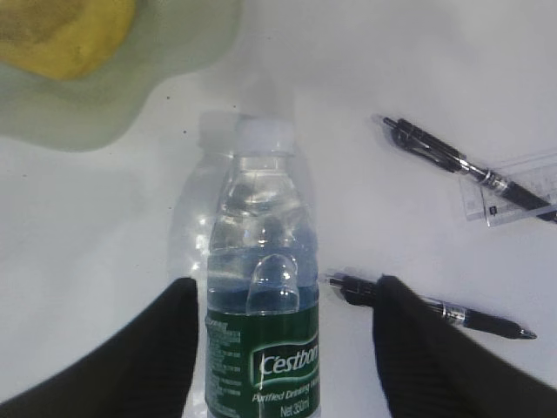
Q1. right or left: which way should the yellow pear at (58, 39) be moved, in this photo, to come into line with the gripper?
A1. right

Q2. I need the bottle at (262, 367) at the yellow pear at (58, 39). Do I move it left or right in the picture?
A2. left

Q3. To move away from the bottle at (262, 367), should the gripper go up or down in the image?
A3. up

